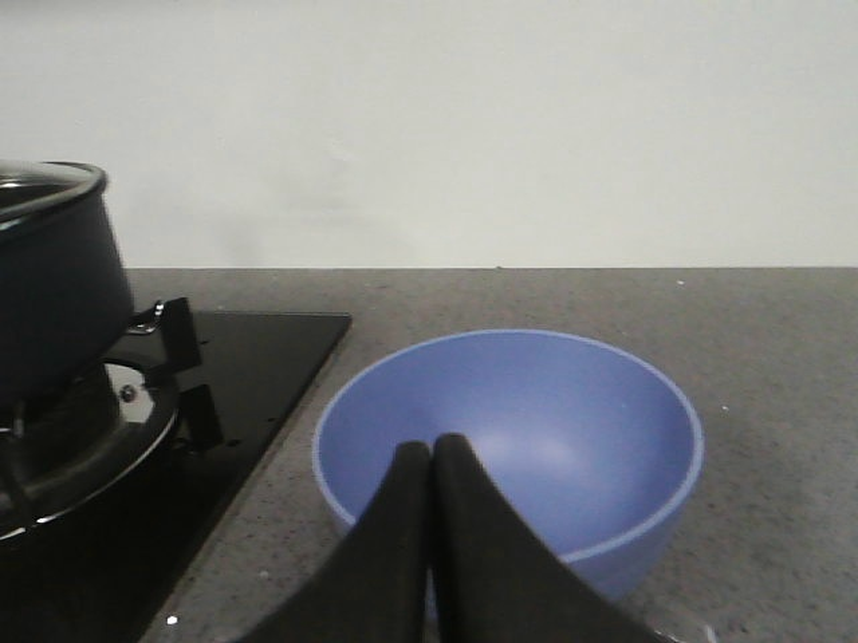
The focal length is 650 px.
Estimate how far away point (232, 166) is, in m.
0.589
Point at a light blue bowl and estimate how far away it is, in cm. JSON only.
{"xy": [582, 432], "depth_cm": 30.8}
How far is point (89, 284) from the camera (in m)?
0.324
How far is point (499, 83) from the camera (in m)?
0.518
